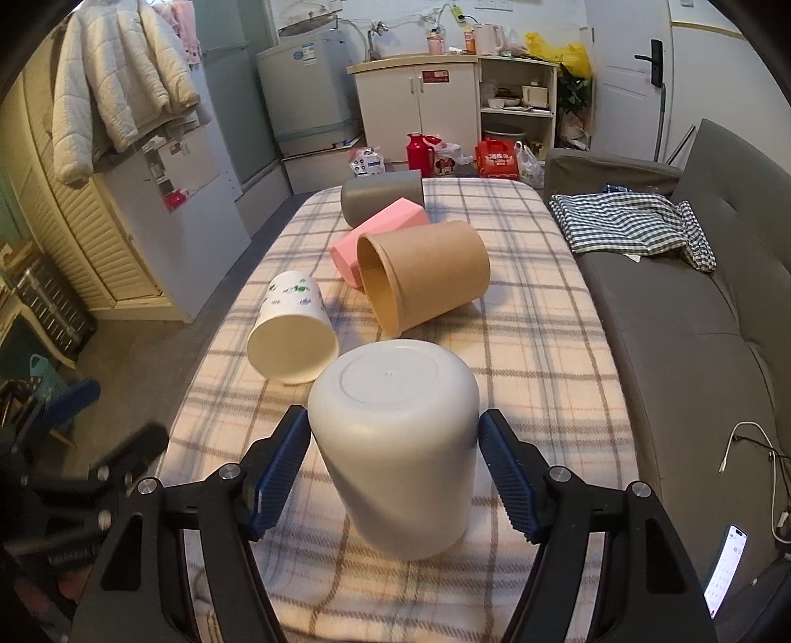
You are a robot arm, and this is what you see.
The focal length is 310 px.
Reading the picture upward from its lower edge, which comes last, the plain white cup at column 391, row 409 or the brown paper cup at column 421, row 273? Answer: the brown paper cup
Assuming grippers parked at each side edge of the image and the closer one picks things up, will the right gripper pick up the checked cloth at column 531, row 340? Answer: yes
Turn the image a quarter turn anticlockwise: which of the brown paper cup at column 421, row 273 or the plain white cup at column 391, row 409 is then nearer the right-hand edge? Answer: the plain white cup
